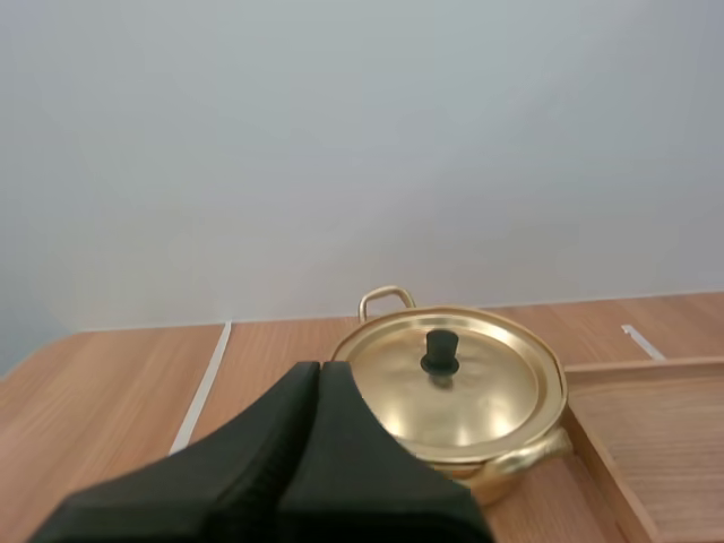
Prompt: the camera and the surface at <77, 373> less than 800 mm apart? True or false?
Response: True

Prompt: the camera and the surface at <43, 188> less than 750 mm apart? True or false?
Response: True

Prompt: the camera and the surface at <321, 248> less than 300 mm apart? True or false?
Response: False

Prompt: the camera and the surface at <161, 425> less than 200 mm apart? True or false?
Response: False

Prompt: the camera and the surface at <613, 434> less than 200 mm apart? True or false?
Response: False

